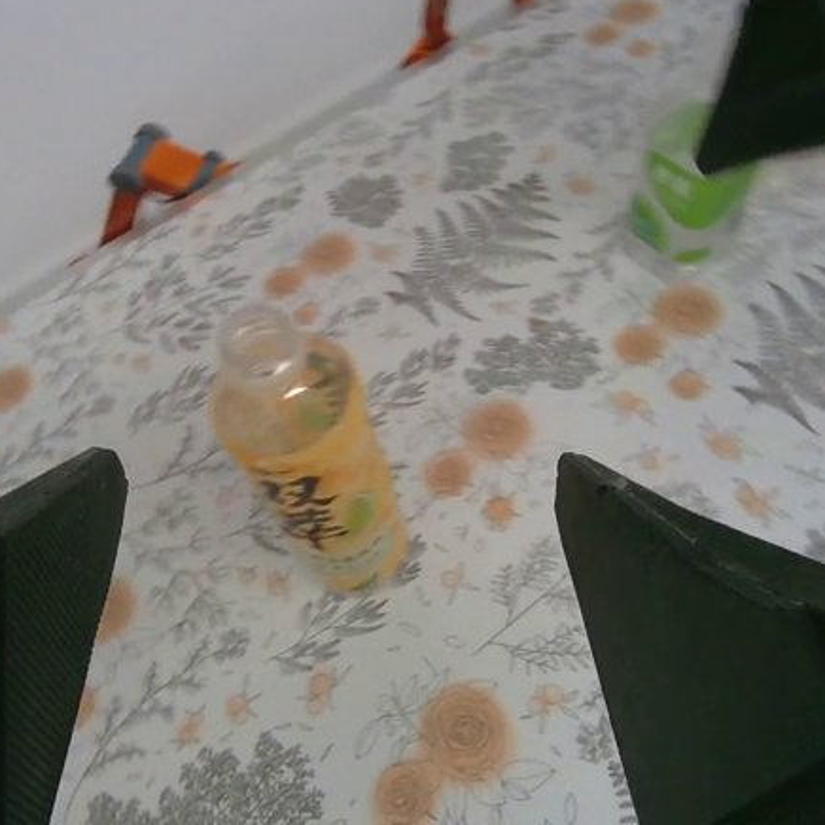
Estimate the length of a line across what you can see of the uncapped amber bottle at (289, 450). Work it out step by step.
Real size ≈ 5.3 cm
Edge pixels: (243, 466), (369, 425)
Apparent size = √((369 - 243)² + (466 - 425)²) = 133 px
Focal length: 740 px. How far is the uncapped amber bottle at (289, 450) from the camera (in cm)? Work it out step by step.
Depth = focal length × real size / apparent size = 740 × 5.3 / 133 = 29.5 cm
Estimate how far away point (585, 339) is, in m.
0.476
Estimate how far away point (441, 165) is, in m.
0.591
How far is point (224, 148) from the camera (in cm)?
65.9
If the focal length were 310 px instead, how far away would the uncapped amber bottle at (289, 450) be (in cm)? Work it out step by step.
Depth = focal length × real size / apparent size = 310 × 5.3 / 133 = 12.4 cm
